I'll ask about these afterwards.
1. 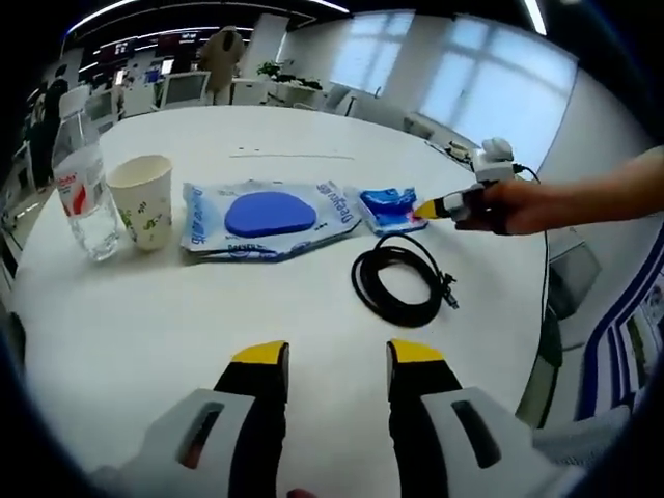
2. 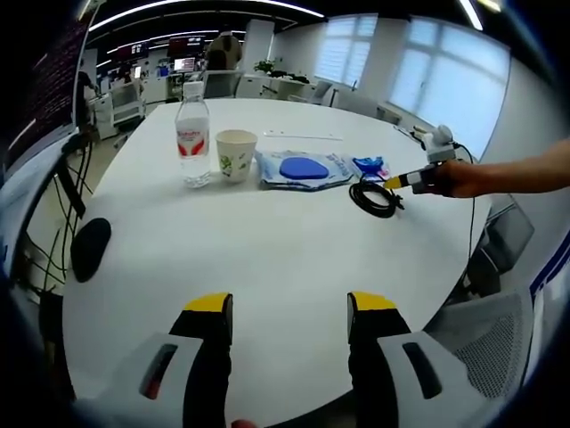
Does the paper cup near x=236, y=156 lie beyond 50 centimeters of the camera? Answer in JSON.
{"estimate": false}

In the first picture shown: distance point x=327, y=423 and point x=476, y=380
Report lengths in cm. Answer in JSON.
{"estimate_cm": 16}

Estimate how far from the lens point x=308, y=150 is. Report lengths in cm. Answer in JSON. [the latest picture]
{"estimate_cm": 48}

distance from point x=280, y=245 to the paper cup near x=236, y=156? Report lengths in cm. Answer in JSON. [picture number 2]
{"estimate_cm": 15}

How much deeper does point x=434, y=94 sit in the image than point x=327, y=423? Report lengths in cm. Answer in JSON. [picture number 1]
{"estimate_cm": 198}

